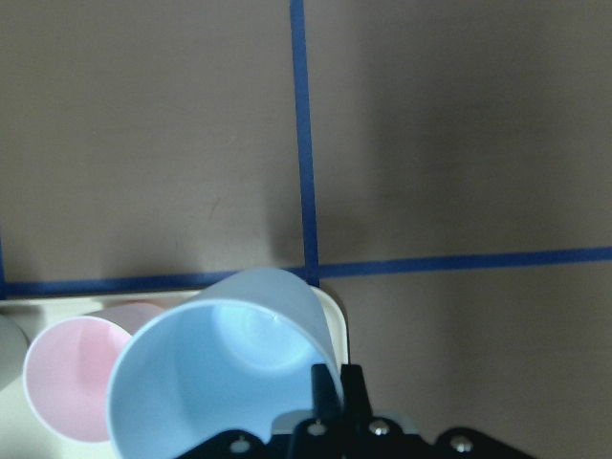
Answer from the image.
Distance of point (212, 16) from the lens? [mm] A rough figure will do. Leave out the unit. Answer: 317
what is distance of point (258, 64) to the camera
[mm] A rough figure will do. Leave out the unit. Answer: 318
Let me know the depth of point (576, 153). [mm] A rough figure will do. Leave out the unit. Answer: 316
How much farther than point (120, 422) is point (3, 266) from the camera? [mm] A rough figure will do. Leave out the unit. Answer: 188
